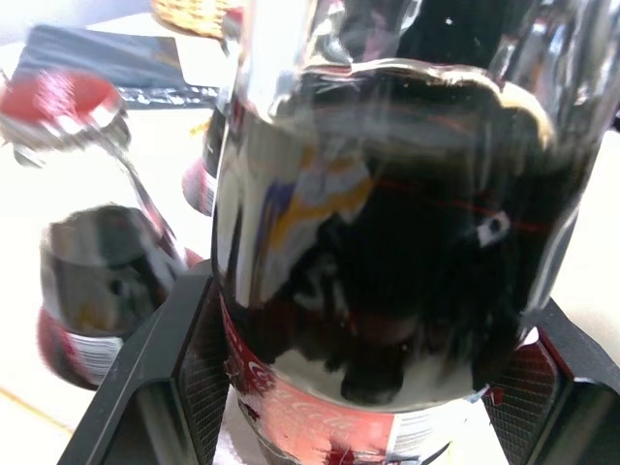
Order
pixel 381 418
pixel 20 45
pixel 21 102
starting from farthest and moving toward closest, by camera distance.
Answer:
pixel 20 45
pixel 21 102
pixel 381 418

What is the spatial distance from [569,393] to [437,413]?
0.067 ft

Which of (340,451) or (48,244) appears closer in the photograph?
(340,451)

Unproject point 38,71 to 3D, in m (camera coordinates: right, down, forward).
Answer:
(-0.287, -0.173, 0.401)

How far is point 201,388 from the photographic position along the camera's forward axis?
0.216 ft

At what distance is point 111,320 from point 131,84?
1.230 ft

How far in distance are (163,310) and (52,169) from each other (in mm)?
59

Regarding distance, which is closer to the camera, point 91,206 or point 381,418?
point 381,418

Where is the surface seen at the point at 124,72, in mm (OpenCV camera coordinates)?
(-209, -184, 431)

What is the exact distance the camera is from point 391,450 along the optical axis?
66mm

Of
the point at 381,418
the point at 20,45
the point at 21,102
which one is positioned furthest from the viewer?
the point at 20,45

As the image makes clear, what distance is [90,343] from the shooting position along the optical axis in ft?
0.423

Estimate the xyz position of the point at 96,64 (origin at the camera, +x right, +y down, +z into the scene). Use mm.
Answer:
(-243, -194, 433)

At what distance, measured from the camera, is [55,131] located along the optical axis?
0.094 metres

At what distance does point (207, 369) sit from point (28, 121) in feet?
0.245

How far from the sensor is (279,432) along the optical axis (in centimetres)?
7.0

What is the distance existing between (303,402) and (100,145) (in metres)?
0.086

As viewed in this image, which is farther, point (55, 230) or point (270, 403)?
point (55, 230)

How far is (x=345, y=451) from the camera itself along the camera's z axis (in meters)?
0.066

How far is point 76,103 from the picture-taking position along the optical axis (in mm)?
95

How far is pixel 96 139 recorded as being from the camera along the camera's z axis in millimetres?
101

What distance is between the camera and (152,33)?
1.783ft

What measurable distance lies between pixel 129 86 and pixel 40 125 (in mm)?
380
